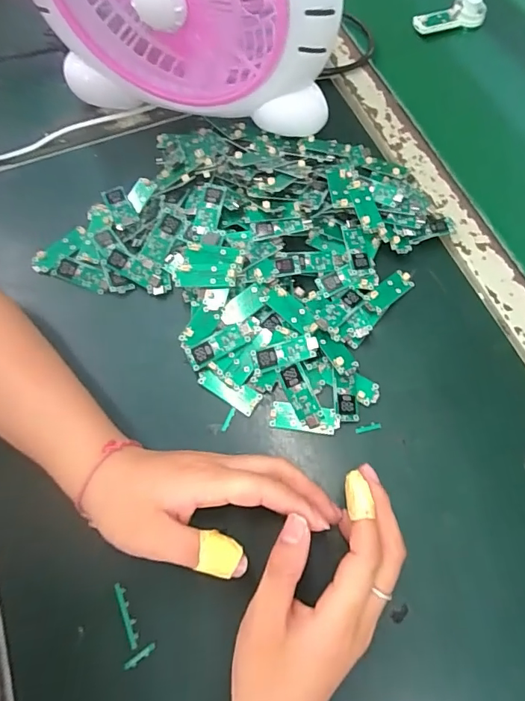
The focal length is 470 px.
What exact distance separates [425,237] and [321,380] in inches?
6.26

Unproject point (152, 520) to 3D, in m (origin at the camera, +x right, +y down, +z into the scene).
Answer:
(-0.057, 0.091, 0.288)

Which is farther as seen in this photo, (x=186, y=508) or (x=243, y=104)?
(x=243, y=104)

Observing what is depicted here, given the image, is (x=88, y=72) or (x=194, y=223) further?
(x=88, y=72)

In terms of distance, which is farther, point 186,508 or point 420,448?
point 420,448

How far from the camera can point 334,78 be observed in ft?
1.550

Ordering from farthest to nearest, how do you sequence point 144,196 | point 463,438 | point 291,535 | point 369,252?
point 144,196 > point 369,252 > point 463,438 > point 291,535

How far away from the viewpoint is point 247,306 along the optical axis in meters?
0.381

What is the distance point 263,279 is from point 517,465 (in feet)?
0.783

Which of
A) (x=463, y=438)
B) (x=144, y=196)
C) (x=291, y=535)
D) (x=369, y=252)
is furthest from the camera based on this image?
(x=144, y=196)

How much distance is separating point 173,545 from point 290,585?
0.069 metres

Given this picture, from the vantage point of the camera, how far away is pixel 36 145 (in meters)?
0.470

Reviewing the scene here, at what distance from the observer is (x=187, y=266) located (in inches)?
15.00

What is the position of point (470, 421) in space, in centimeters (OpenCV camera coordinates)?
(16.1, 5.2, 34.5)

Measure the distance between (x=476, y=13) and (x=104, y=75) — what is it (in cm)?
43.2

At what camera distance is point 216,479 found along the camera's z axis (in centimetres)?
28.9

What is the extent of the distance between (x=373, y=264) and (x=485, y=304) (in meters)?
0.104

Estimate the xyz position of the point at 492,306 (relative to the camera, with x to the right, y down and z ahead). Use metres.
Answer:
(0.200, -0.039, 0.376)

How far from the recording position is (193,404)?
0.375m

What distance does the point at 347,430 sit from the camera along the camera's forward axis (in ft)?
1.165

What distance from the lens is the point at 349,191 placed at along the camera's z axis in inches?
15.45

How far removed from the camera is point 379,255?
390mm

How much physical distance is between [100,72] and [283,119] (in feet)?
0.566
